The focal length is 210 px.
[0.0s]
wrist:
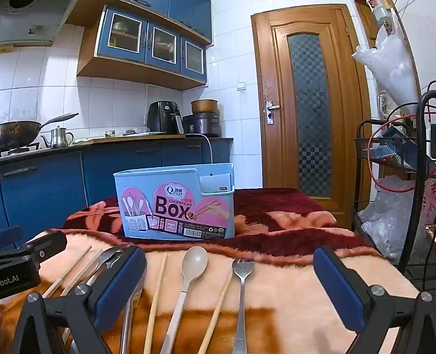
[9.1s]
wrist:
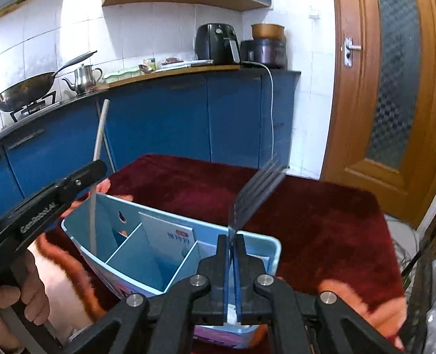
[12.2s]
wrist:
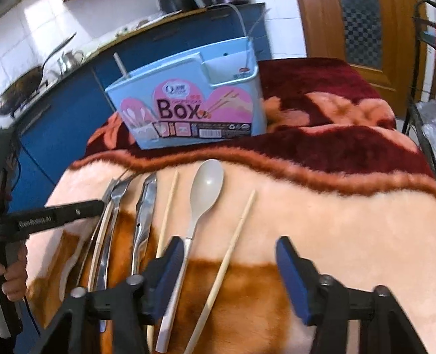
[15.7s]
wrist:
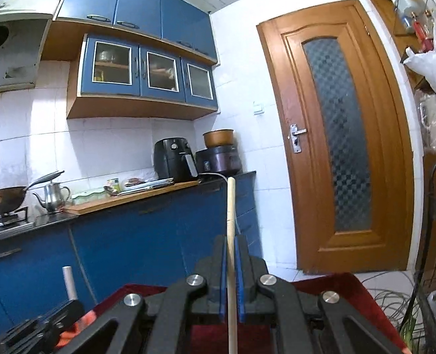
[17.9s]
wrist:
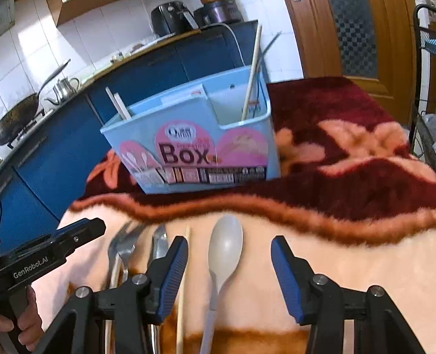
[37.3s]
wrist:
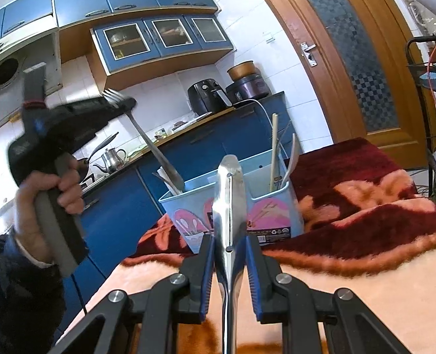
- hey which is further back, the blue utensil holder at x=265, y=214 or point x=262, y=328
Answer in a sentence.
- The blue utensil holder at x=265, y=214 is the farther one.
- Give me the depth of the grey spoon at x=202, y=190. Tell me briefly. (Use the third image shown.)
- 17.9 cm, roughly.
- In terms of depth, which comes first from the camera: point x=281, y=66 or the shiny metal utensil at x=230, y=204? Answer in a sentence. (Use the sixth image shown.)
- The shiny metal utensil at x=230, y=204 is closest.
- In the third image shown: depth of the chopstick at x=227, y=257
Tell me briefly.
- 13.4 cm or so.
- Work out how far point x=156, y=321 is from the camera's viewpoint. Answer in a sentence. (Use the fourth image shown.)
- I'd estimate 5.5 cm.
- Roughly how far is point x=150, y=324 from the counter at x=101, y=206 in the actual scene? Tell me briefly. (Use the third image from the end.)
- Estimated: 65.6 cm.
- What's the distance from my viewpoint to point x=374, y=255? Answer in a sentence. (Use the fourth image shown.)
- The camera is 95.7 cm from point x=374, y=255.
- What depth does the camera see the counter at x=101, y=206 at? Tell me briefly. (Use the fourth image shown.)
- About 60.3 cm from the camera.
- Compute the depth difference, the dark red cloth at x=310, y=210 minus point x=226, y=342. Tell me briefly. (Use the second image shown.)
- About 16.6 cm.
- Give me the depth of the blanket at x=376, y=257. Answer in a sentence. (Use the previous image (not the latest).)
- The camera is 10.6 cm from the blanket at x=376, y=257.
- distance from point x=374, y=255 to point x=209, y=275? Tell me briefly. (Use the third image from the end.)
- Estimated: 140.7 cm.
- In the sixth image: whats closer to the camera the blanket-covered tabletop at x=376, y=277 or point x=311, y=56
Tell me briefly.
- Should be the blanket-covered tabletop at x=376, y=277.
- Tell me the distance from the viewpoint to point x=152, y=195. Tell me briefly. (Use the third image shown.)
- About 20.2 cm.
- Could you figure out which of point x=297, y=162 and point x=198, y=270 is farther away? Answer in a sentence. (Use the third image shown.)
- Point x=297, y=162 lies farther out.
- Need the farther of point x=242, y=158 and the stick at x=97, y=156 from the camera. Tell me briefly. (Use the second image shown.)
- Point x=242, y=158, I'd say.
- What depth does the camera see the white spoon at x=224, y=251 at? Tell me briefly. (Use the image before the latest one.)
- About 15.7 cm.
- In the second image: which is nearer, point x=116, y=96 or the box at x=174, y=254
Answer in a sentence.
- The box at x=174, y=254 sits closer.
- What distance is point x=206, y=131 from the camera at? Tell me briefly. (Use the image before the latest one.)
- Somewhere near 18.1 cm.
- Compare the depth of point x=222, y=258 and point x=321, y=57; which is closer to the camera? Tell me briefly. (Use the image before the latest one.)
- Closer: point x=222, y=258
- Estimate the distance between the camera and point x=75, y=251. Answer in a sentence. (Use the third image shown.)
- The depth is 18.6 cm.
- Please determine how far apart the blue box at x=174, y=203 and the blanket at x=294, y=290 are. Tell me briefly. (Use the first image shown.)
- Roughly 19.5 cm.
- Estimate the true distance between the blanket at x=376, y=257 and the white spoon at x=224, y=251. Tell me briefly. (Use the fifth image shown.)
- Close to 12.1 cm.
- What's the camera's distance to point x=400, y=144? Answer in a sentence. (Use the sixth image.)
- It's about 92.0 cm away.
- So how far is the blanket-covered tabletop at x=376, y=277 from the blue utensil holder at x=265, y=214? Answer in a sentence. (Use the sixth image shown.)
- It's about 15.1 cm.
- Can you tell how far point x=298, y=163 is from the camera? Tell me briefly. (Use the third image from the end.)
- Estimated at 119.5 cm.
